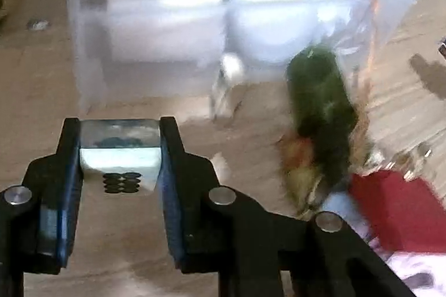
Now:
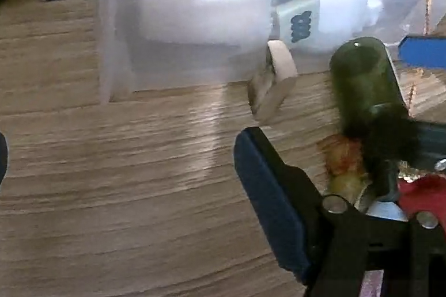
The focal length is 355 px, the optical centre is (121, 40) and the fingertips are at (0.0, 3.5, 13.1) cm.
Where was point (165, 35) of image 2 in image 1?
[131, 55]
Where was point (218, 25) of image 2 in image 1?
[177, 44]
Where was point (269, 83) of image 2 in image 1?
[223, 92]
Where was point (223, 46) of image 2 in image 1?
[184, 62]
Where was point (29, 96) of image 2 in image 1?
[18, 110]
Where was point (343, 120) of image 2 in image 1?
[297, 122]
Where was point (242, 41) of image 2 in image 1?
[200, 57]
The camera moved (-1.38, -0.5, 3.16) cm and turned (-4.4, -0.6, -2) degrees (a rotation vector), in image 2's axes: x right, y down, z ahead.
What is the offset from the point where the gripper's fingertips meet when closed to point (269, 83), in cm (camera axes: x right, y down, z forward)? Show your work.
Match in image 1: (223, 92)
Lens distortion: too large to triangulate
Estimated depth: about 16.4 cm
Right of the camera: about 7.3 cm
Down from the camera: about 2.1 cm
From the fingertips = (right, down, depth) - fingertips = (7.3, 2.1, 16.4) - (0.0, 3.5, 13.1) = (7.3, -1.4, 3.3) cm
If I closed now, would that point be between the fingertips? no
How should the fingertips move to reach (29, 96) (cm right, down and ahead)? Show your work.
Match in image 1: (18, 110)
Lens distortion: too large to triangulate
Estimated depth: about 18.4 cm
Right of the camera: about -5.0 cm
Down from the camera: about 3.0 cm
From the fingertips = (right, down, depth) - fingertips = (-5.0, 3.0, 18.4) - (0.0, 3.5, 13.1) = (-5.0, -0.5, 5.3) cm
If I closed now, would that point be between the fingertips? no
